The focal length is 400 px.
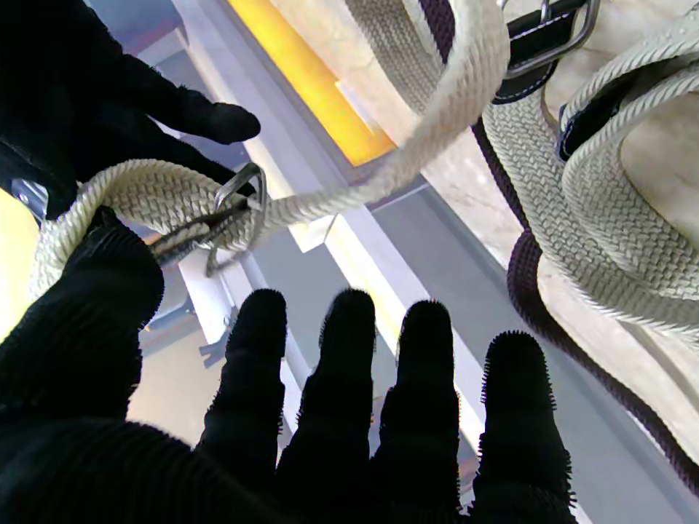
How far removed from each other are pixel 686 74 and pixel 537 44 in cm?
7.9

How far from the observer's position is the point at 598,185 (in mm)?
211

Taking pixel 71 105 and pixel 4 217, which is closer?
pixel 71 105

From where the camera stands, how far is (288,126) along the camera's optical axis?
23.13 inches

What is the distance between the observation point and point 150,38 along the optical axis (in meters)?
0.736

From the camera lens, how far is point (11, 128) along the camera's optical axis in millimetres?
119

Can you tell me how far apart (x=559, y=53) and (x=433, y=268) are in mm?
289

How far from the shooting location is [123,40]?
750mm

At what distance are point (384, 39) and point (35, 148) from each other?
8.89 inches

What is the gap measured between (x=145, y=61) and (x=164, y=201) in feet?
2.406

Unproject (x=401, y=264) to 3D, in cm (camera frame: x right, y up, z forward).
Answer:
(5.9, -0.4, 47.3)

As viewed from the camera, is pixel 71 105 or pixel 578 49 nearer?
pixel 71 105

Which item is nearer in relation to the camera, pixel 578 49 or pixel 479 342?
pixel 578 49

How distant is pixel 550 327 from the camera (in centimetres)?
27.2

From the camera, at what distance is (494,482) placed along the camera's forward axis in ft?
0.301

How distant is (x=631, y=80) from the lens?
0.152 m

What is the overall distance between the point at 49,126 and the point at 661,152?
27.4 cm

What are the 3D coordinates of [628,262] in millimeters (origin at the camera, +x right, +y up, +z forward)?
(131, 0, 200)

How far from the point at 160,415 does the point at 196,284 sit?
0.158m

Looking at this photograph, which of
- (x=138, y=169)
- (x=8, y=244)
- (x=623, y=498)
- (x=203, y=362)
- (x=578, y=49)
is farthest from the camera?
(x=8, y=244)

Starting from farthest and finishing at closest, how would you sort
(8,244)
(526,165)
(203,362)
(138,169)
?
1. (8,244)
2. (203,362)
3. (526,165)
4. (138,169)

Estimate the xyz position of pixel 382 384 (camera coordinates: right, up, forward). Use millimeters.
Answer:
(33, -125, 407)

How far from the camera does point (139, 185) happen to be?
13.5cm
